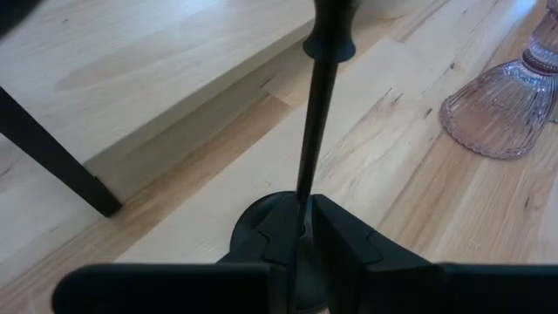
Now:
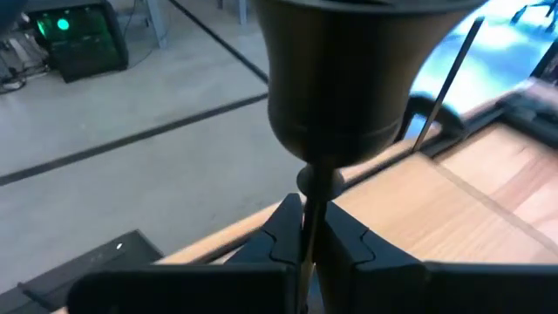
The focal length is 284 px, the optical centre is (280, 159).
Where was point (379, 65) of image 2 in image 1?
out of view
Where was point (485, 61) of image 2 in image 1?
out of view
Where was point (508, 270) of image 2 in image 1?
on the gripper
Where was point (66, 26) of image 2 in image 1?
out of view
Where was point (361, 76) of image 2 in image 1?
out of view
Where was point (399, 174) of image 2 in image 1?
out of view
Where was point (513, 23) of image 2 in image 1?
out of view
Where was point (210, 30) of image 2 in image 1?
out of view
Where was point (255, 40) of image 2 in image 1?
out of view
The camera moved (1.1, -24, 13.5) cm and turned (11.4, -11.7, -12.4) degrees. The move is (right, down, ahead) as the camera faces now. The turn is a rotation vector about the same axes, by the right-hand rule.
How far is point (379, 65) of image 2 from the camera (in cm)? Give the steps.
Match in image 1: out of view, so can't triangulate
Estimated depth ≈ 5.8 cm
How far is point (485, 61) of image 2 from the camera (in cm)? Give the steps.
Match in image 1: out of view, so can't triangulate
Estimated depth ≈ 238.8 cm
